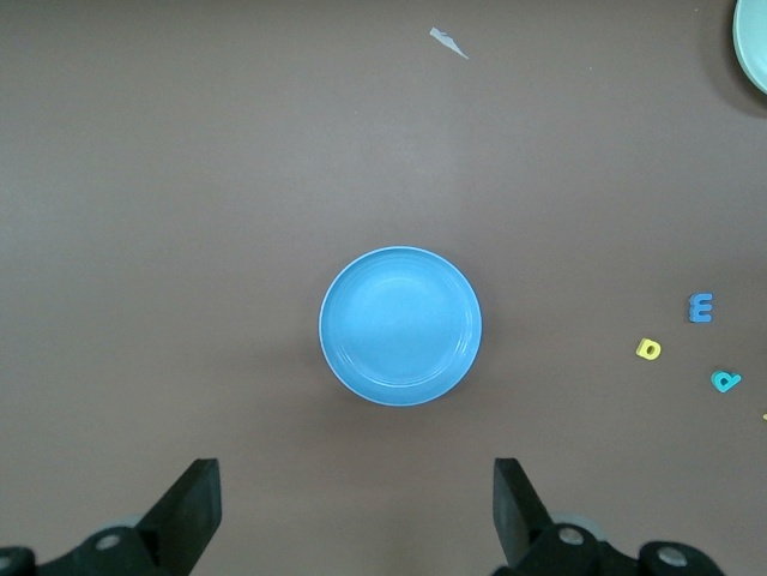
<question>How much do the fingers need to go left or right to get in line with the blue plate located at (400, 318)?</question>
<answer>The lateral shift required before the jaws line up with the blue plate located at (400, 318) is 1.1 inches right.</answer>
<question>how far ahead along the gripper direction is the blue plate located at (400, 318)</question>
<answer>The forward distance from the fingertips along the gripper's pointing direction to the blue plate located at (400, 318) is 16.6 inches.</answer>
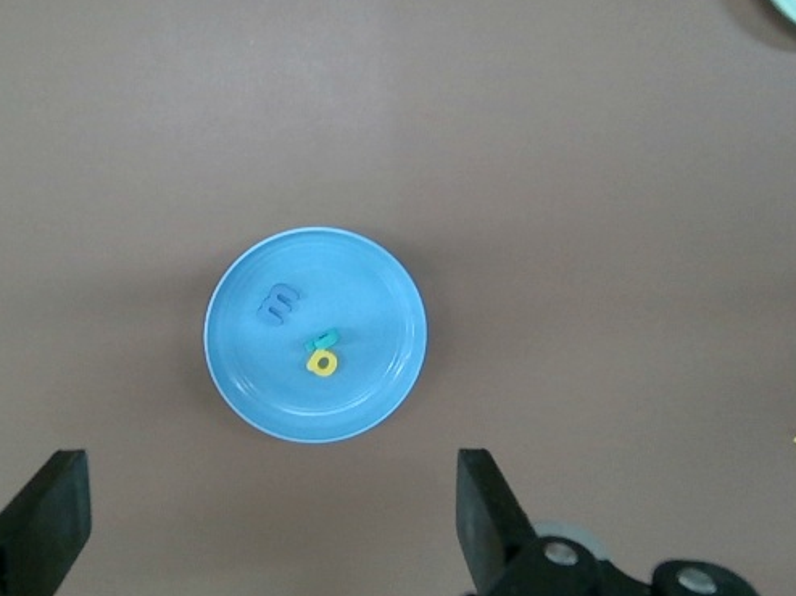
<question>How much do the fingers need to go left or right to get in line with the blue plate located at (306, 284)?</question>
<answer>The lateral shift required before the jaws line up with the blue plate located at (306, 284) is 0.1 inches right.</answer>
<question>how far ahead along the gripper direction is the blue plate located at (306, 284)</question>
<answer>The forward distance from the fingertips along the gripper's pointing direction to the blue plate located at (306, 284) is 15.9 inches.</answer>
